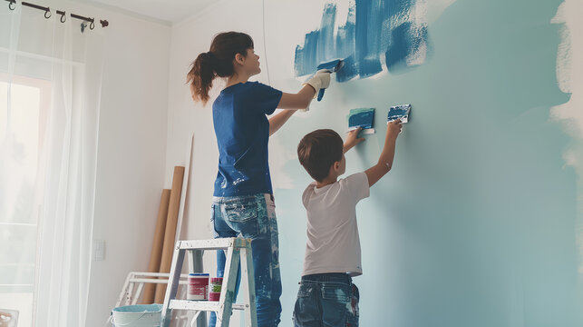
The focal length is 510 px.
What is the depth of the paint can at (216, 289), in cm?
170.2
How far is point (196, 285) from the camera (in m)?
1.744
